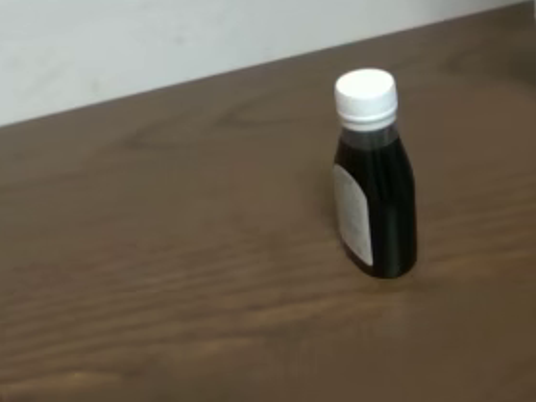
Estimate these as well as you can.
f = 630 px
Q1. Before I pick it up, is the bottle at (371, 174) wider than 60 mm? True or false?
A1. false

